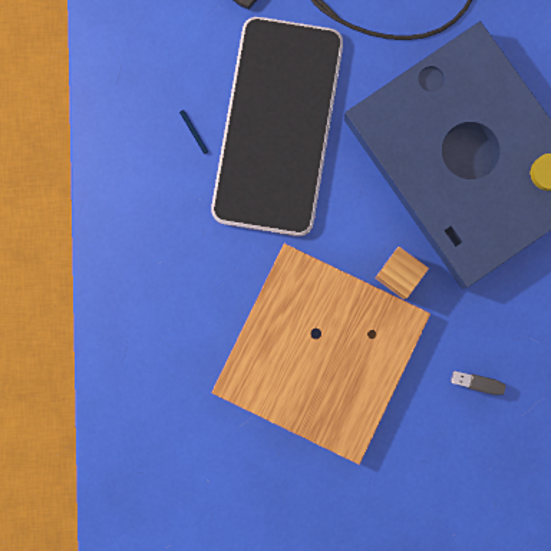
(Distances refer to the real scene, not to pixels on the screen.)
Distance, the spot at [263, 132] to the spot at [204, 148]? about 4.2 cm
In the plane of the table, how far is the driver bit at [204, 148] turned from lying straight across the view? about 60 degrees
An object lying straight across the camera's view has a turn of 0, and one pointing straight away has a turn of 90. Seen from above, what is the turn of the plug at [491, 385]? about 14 degrees
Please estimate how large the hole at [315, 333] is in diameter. about 0.8 cm
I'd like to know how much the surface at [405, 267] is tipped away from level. about 0 degrees
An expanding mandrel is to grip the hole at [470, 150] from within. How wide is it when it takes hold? about 3.8 cm
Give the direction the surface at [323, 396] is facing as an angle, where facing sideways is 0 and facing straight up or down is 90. about 90 degrees
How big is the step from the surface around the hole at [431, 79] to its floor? about 0.4 cm
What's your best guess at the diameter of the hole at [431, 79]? about 1.7 cm
